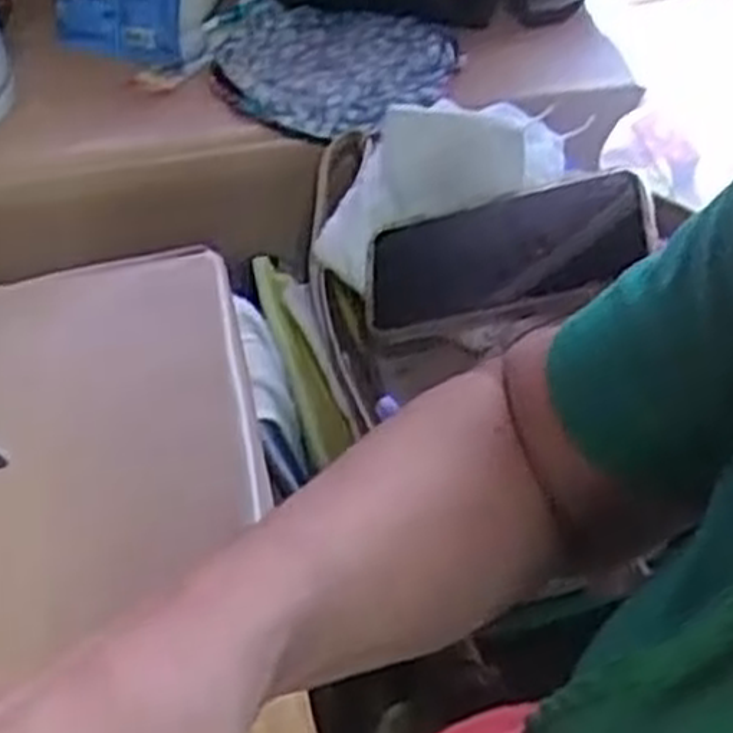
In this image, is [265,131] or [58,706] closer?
[58,706]

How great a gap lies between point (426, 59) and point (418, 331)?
11.59 inches

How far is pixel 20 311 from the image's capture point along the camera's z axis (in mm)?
667

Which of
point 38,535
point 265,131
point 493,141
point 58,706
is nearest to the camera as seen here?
point 58,706

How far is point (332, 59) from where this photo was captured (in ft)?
2.78

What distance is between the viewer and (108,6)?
873 mm

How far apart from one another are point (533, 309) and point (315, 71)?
0.31 metres

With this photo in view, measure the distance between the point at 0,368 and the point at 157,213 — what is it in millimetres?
237

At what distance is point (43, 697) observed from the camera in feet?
0.78

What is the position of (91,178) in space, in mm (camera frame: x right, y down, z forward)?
(-199, -135, 794)

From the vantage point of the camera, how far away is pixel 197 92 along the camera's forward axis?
0.85 m

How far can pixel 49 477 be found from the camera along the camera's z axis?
1.859 feet

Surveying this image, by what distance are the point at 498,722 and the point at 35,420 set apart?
287 mm

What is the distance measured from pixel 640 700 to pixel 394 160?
1.487 ft

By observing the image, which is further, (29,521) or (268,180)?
(268,180)

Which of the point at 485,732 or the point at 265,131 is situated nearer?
the point at 485,732

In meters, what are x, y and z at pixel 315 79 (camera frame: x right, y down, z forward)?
(-0.038, -0.216, 0.829)

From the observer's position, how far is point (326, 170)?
777 millimetres

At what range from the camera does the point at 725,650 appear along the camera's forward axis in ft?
0.88

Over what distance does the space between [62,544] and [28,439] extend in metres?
0.07

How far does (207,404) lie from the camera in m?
0.60

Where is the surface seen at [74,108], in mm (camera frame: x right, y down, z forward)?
(-230, -203, 863)

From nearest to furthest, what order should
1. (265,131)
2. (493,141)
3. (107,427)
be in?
(107,427) < (493,141) < (265,131)
